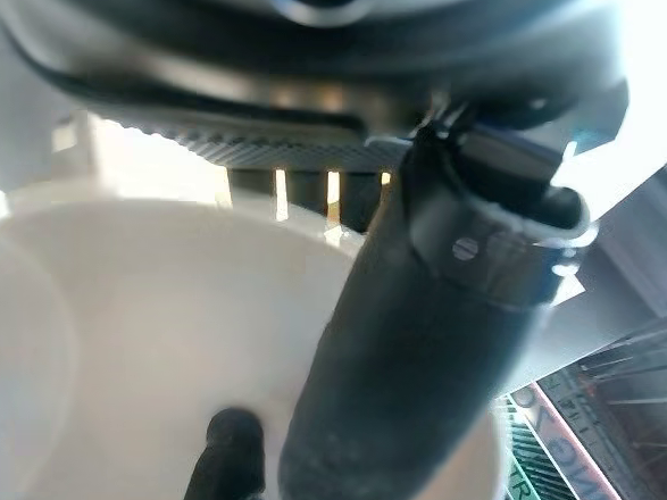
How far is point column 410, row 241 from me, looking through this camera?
~6.0 cm
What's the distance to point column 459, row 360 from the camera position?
~6.1 cm
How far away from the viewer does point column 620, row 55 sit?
~4.3 cm
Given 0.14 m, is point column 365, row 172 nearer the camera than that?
yep
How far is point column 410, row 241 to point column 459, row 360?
~2.3 cm
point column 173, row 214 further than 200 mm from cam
nope
